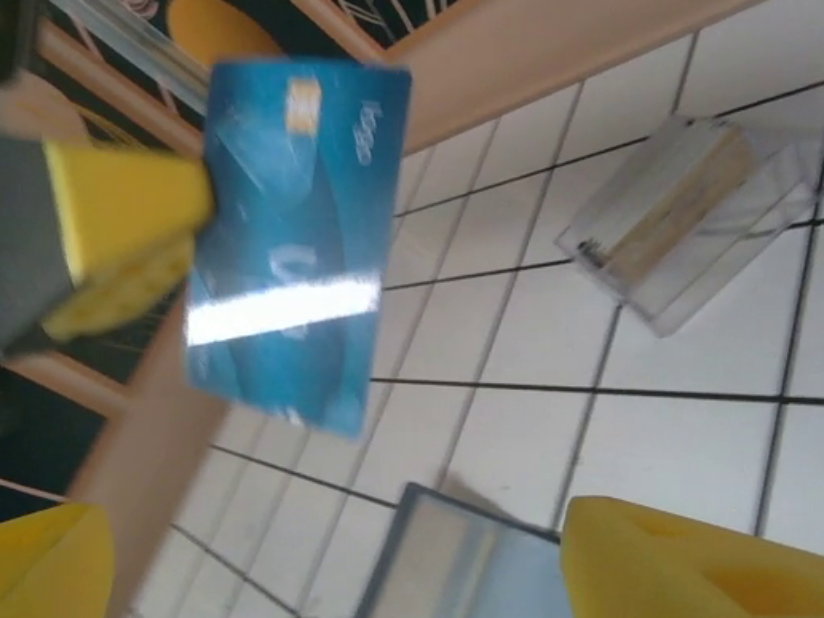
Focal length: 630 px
versus the blue card, the card holder located at column 735, row 254 in camera depth: farther
If the card holder located at column 735, row 254 were picked up and set down at the blue card, it would have traveled across the image to the left.
